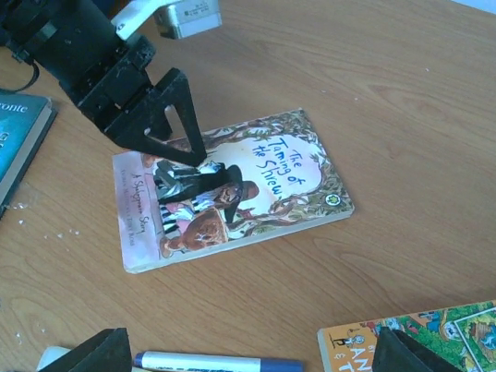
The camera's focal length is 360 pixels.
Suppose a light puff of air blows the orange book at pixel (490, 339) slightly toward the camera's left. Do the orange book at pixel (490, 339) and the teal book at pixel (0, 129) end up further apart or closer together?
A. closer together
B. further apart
A
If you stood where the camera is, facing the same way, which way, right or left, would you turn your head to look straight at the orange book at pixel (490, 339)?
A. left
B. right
B
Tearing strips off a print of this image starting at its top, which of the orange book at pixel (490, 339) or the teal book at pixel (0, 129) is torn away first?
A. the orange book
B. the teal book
B
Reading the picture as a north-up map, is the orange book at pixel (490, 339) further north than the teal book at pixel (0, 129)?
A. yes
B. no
B
